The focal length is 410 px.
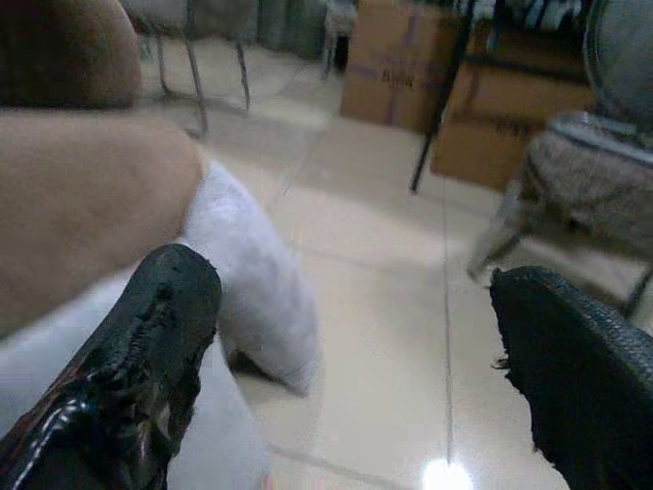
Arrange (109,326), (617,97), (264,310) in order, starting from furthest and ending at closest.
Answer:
1. (617,97)
2. (264,310)
3. (109,326)

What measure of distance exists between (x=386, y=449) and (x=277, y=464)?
0.188 meters

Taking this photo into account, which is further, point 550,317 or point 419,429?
point 419,429

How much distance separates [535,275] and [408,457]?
2.371ft

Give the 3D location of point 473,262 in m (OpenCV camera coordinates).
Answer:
(0.398, 0.058, 1.112)

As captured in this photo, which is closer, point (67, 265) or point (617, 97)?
point (67, 265)

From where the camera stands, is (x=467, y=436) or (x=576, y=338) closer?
(x=576, y=338)

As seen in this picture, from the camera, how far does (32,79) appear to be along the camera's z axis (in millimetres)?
739

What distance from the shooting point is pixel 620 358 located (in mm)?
63

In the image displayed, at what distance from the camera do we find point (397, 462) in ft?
2.288

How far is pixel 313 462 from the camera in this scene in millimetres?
679

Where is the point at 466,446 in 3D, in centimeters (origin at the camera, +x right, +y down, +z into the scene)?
(25.1, 36.4, 73.7)

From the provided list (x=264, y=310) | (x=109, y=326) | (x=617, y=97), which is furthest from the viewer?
(x=617, y=97)

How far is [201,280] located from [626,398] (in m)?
0.080

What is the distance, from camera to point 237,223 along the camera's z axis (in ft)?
2.031

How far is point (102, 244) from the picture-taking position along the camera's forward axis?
0.507m

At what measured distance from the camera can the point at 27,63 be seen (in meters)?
0.726

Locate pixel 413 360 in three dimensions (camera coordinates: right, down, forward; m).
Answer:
(0.185, 0.250, 0.868)

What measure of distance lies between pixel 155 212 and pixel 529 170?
2.479 feet

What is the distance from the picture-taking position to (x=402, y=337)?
0.913 metres

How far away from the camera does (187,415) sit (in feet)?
0.235

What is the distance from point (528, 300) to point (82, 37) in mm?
883
